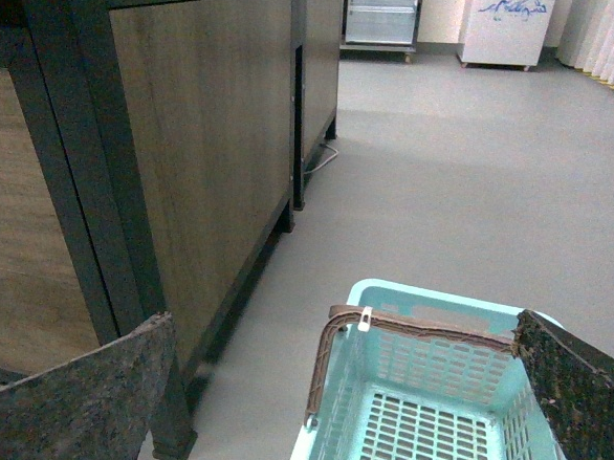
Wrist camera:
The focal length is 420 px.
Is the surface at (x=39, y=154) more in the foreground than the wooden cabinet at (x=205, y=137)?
yep
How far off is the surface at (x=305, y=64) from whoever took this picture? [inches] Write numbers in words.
forty-two inches
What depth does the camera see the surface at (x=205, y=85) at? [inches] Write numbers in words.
twenty-one inches
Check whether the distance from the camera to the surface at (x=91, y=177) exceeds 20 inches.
nope
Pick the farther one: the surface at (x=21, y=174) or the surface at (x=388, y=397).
the surface at (x=388, y=397)
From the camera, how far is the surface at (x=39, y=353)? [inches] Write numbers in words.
twenty-one inches
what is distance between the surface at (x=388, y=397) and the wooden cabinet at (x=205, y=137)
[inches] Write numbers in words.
nineteen inches
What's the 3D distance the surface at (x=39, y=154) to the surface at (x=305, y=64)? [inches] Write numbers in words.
thirty-two inches
